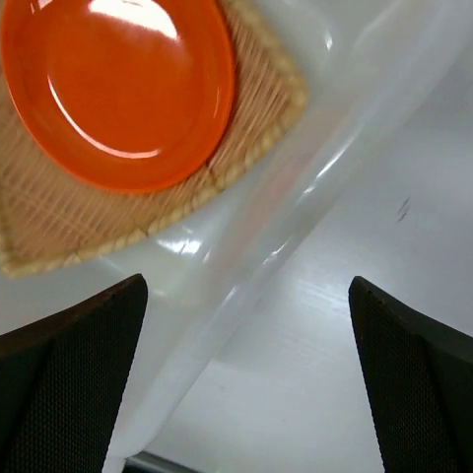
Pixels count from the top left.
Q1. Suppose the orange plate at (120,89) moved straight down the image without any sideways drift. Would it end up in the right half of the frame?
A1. no

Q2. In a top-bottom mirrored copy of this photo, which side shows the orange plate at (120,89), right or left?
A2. left

